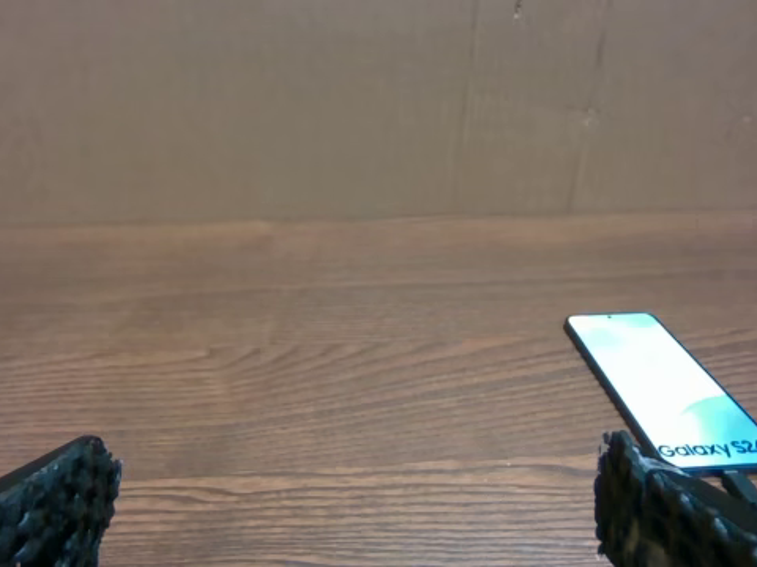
If I wanted my jaws lined up with the phone seen at <688, 419>, how far would I slide sideways, in mm? Format: JSON Use signs: + is right.

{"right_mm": 208}

Looking at this photo, what's the depth of the phone seen at <688, 419>, in mm? Format: JSON

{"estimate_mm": 323}

